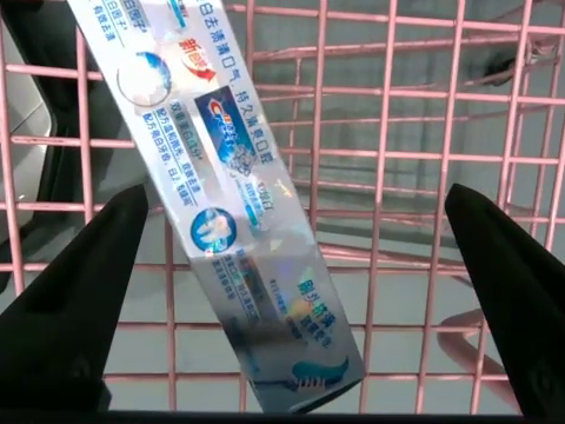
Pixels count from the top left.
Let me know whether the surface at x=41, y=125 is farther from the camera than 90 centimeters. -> no
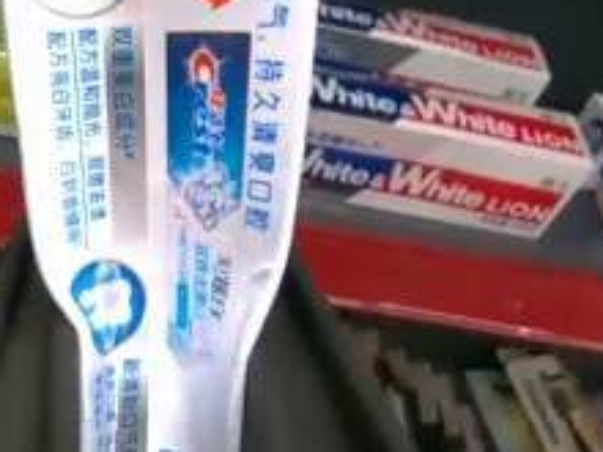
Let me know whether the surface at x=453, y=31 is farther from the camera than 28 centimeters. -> yes
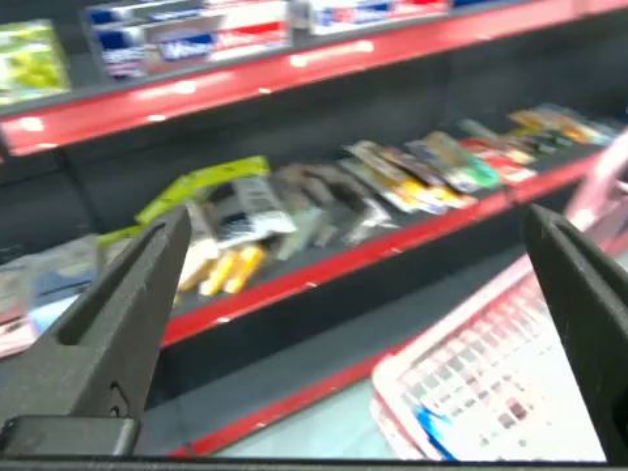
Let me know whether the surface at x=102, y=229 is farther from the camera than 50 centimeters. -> yes
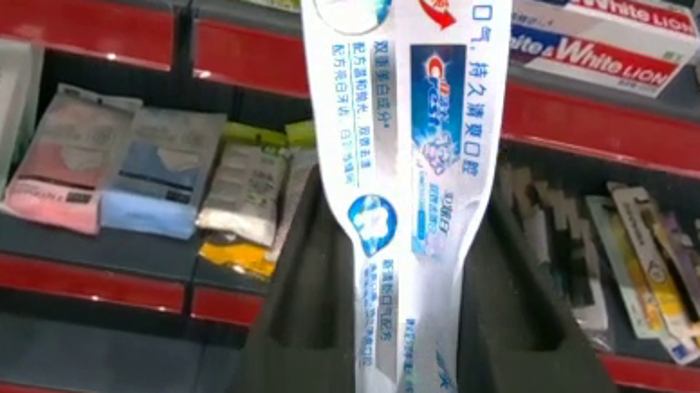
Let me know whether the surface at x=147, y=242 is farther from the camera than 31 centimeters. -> yes
